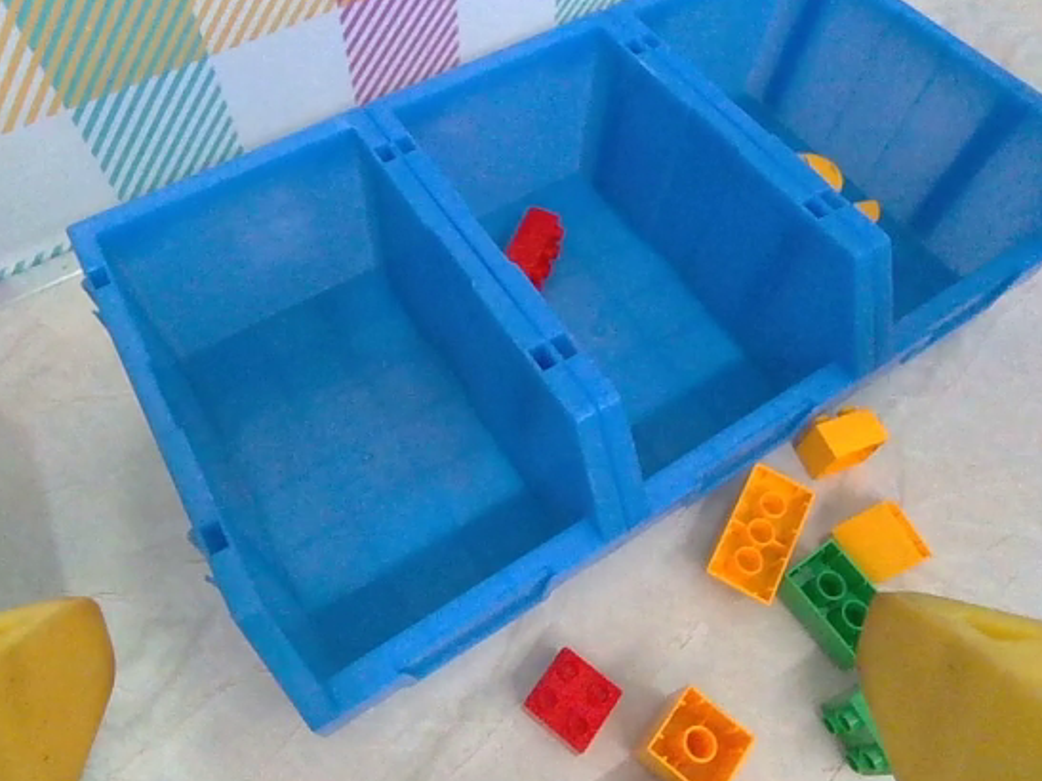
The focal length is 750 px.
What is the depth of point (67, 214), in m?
0.475
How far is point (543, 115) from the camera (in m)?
0.441
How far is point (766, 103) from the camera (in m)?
0.526
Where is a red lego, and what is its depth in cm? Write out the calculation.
Position in the image: (574, 700)
Edge pixels: (544, 677), (602, 723)
Size in the image = √((602 − 544)² + (723 − 677)²) = 74 px
Physical size ≈ 3.1 cm
Depth = focal length × physical size / size in the image = 750 × 3.1 / 74 = 31.4 cm
